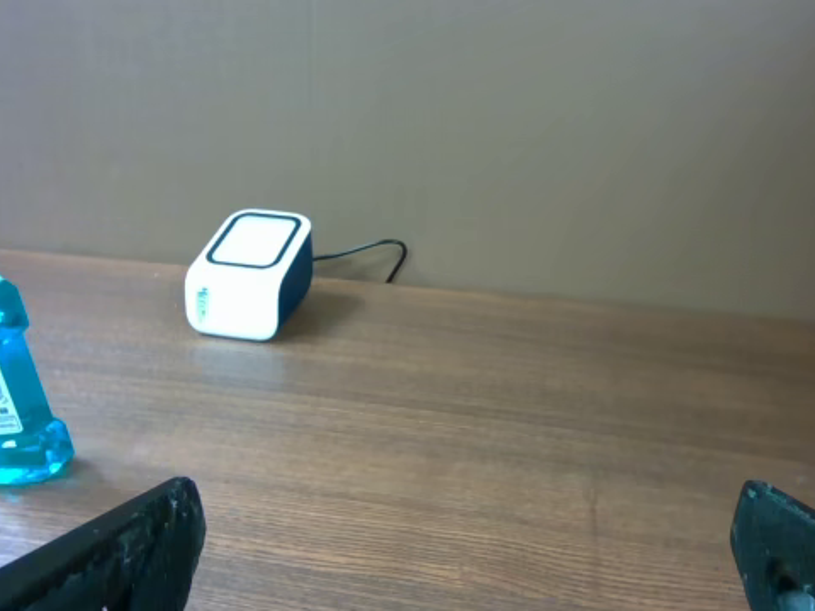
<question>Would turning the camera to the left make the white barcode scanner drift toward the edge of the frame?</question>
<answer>no</answer>
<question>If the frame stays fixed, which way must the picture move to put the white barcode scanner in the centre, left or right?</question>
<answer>right</answer>
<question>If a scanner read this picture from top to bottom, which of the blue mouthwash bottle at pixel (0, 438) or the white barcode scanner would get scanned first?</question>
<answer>the white barcode scanner</answer>
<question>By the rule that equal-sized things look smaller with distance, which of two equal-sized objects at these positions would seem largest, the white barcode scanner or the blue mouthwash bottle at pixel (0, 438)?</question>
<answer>the blue mouthwash bottle</answer>
